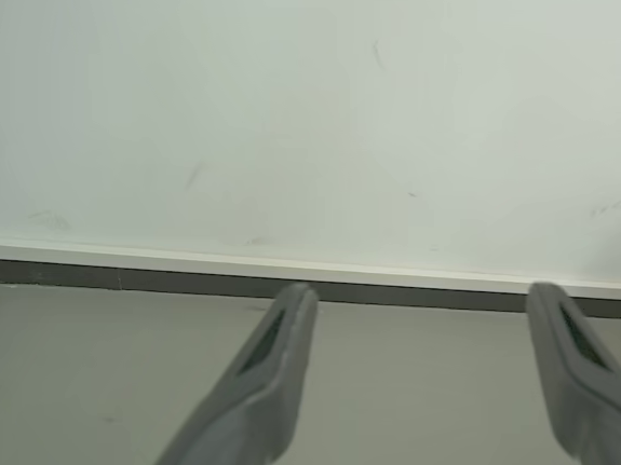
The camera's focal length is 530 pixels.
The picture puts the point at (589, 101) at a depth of 62.5 cm.
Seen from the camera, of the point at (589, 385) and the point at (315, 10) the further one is the point at (315, 10).
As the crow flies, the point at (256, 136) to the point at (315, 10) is 16.7 cm.
